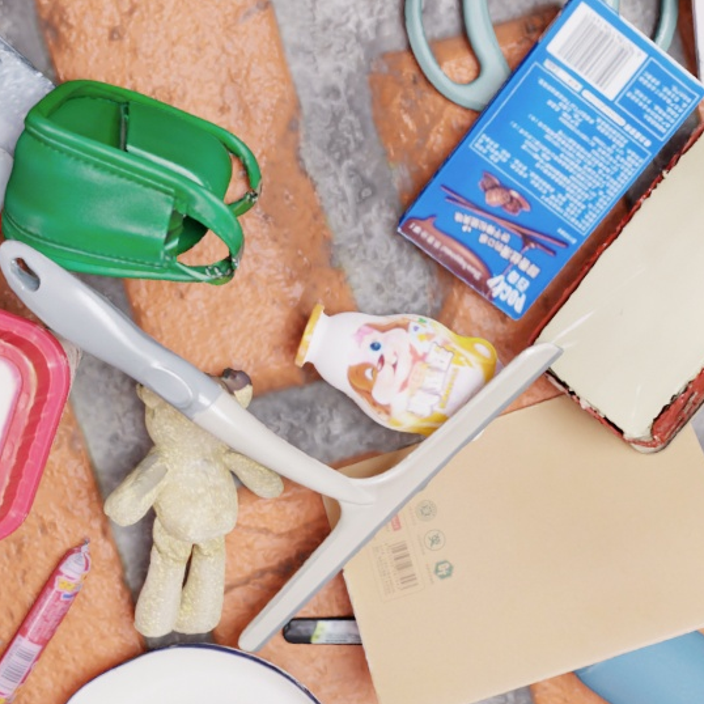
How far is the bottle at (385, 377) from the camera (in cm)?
64.7
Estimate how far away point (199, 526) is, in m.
0.63
